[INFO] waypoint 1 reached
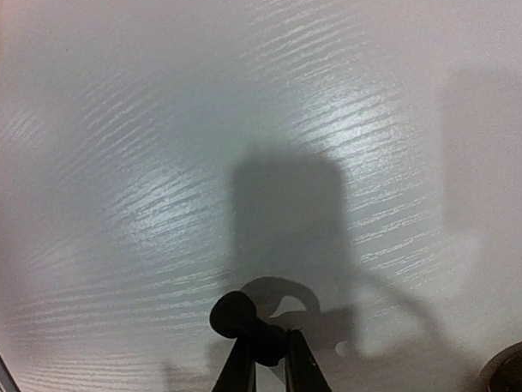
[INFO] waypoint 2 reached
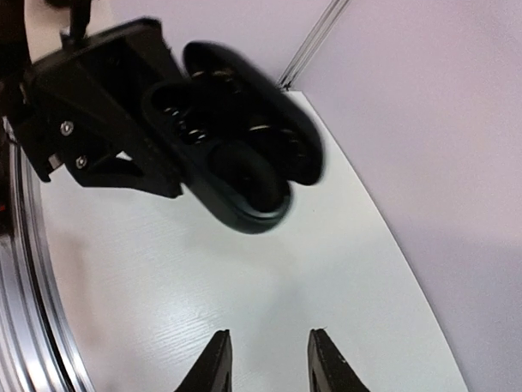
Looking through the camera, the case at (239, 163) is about 9.0 centimetres away.
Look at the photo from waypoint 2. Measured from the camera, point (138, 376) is 31.7 centimetres away.
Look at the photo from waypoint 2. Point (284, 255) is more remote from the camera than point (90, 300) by 17.9 centimetres.
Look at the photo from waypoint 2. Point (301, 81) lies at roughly 81.8 centimetres from the camera.
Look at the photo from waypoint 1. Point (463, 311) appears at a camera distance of 8.1 centimetres.
